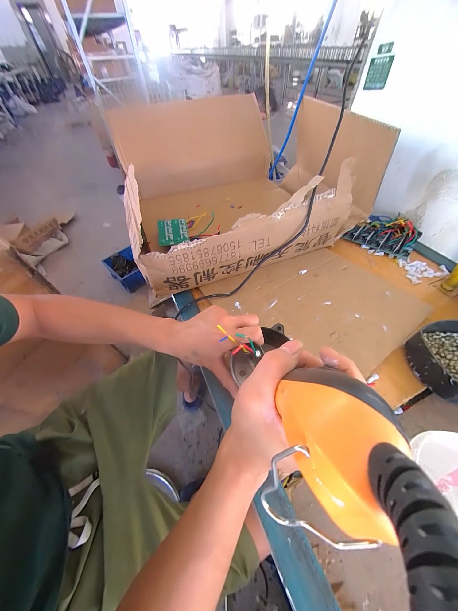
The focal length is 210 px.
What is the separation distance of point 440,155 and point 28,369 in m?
1.292

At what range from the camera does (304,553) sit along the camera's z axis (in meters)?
0.220

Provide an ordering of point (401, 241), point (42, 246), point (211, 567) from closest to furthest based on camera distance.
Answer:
point (211, 567) → point (401, 241) → point (42, 246)

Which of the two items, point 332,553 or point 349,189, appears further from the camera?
point 349,189

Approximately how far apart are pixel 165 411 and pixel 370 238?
71.9cm

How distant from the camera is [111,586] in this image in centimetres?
29.1

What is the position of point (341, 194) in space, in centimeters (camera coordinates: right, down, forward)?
(22.9, -22.6, 41.9)

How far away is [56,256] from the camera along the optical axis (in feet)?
5.989

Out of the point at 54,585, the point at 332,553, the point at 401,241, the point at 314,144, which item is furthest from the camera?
the point at 314,144

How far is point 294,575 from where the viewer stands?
0.700 ft

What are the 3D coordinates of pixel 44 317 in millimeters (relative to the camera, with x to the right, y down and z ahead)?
(-277, 18, 310)

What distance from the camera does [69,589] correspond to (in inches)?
11.43

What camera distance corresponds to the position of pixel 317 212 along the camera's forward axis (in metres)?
0.425

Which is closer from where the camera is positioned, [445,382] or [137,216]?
[445,382]

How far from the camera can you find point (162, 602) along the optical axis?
164 mm

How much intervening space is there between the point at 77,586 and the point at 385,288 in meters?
0.727

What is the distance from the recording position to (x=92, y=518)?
347mm

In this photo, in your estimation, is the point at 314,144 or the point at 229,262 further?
the point at 314,144

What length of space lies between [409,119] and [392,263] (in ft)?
1.117

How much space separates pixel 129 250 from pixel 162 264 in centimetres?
137.2

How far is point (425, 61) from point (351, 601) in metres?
0.905

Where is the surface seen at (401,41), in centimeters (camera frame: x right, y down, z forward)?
(39.2, -60.1, 47.0)

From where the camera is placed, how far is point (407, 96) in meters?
0.487
